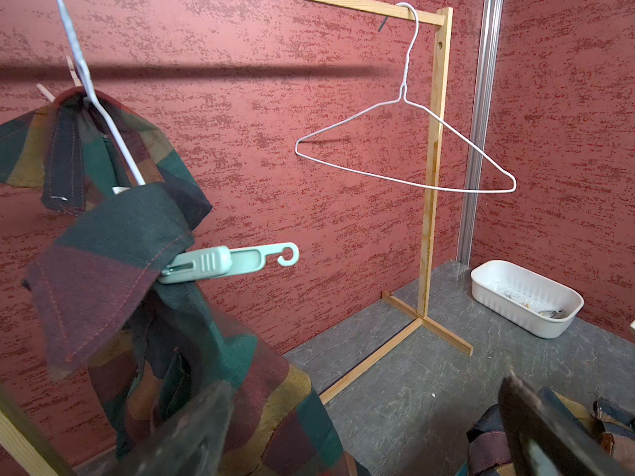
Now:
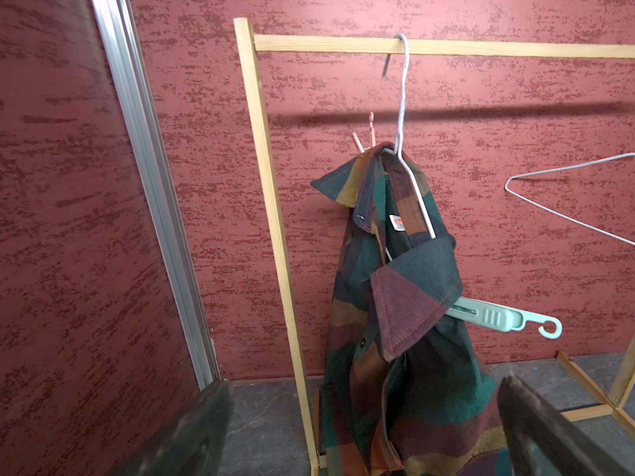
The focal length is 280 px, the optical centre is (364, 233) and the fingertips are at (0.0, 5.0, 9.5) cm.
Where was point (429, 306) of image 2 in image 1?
[129, 279]
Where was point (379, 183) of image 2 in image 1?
[93, 149]
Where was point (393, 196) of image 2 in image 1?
[121, 164]
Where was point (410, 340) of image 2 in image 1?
[105, 335]
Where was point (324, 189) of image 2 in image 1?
out of view
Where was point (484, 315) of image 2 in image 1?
[200, 263]
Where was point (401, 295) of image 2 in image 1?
[82, 278]
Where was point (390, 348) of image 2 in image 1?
[64, 360]
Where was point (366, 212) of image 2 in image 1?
[70, 191]
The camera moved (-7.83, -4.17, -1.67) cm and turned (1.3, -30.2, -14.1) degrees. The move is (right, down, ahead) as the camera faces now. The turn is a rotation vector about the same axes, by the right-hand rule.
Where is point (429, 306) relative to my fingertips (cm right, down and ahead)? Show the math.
Match in image 1: (129, 279)
Lens distortion: small
With the camera's turn undone = (129, 279) rotated by (-1.3, 30.2, 14.1) degrees = (311, 245)
Disparity in x = 311 - 429 = -118 px
Pixels from centre = 311 - 364 = -53 px
Depth = (focal length * move right - pixels from centre * move ahead) / disparity = (280 * (-7.83) - (-53) * (-1.67)) / (-118) = (-2192.4 - 88.51) / (-118) = -2280.91 / (-118) = 19.3 cm
Right of the camera ≈ 4.4 cm
Down from the camera ≈ 4.7 cm
Offset = (right, down, depth) - fingertips = (4.4, 4.7, 19.3) - (0.0, 5.0, 9.5) = (4.4, -0.3, 9.8) cm
Between the fingers? no
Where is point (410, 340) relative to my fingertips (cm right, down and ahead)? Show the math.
Match in image 1: (105, 335)
Lens distortion: small
With the camera's turn undone = (105, 335) rotated by (-1.3, 30.2, 14.1) degrees = (288, 281)
Disparity in x = 288 - 410 = -122 px
Pixels from centre = 288 - 364 = -76 px
Depth = (focal length * move right - pixels from centre * move ahead) / disparity = (280 * (-7.83) - (-76) * (-1.67)) / (-122) = (-2192.4 - 126.92) / (-122) = -2319.32 / (-122) = 19.0 cm
Right of the camera ≈ 3.1 cm
Down from the camera ≈ 6.8 cm
Offset = (right, down, depth) - fingertips = (3.1, 6.8, 19.0) - (0.0, 5.0, 9.5) = (3.1, 1.8, 9.5) cm
Between the fingers? no
